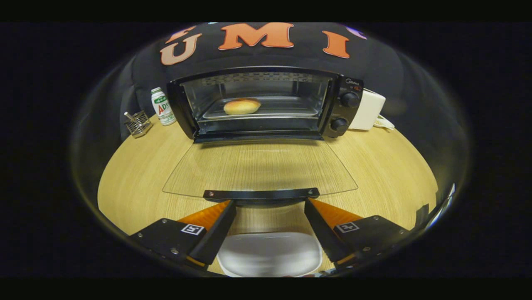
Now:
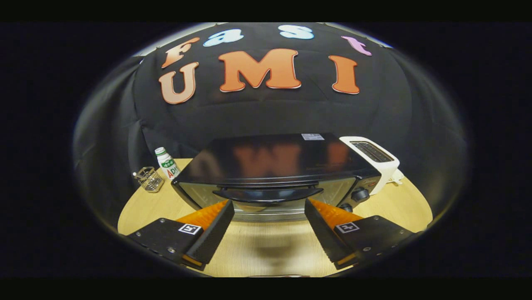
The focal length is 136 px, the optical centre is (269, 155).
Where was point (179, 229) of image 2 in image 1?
on the gripper
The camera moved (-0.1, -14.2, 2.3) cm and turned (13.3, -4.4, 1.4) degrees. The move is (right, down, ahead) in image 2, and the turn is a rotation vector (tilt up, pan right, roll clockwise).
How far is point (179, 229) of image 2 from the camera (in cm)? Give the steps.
Same point in image 1: it moves with the camera, so can't triangulate
Estimated depth ≈ 6.7 cm
